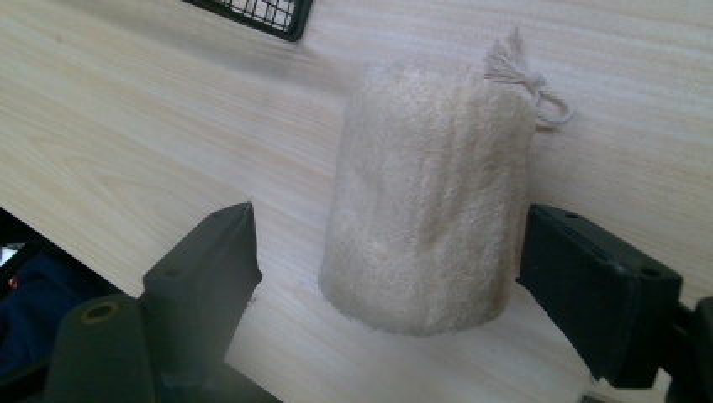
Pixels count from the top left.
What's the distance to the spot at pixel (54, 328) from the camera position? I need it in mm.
Close to 342 mm.
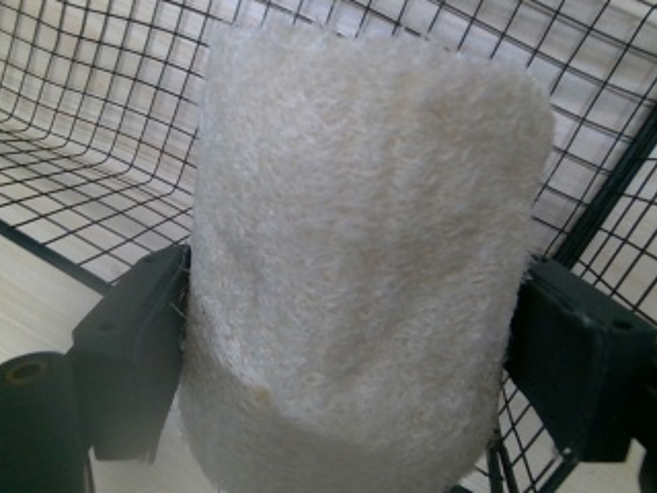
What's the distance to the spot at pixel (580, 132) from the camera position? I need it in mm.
Close to 165 mm.
